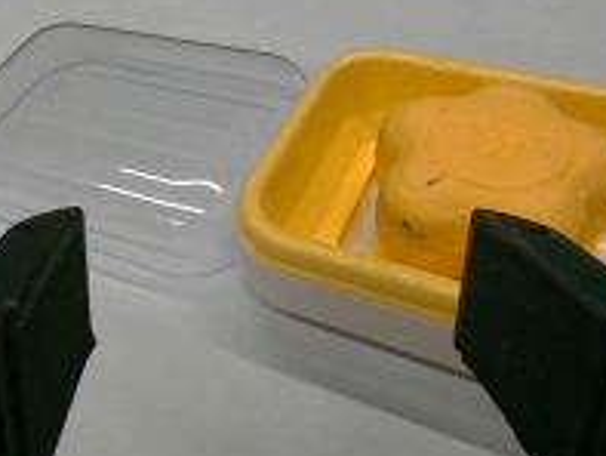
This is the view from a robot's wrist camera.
Which object has the greater depth, the point at (376, 235) or the point at (266, 1)?
Answer:
The point at (266, 1).
Is the point at (16, 143) less than 60 cm out from the lens? Yes or no?
Answer:
Yes.
Next, the distance between the point at (213, 435) and the point at (389, 374). Roughly is fine.
Answer:
5 cm.
How much farther from the viewer is the point at (389, 374) than the point at (493, 328)? Roughly is fine.
Answer:
9 cm.
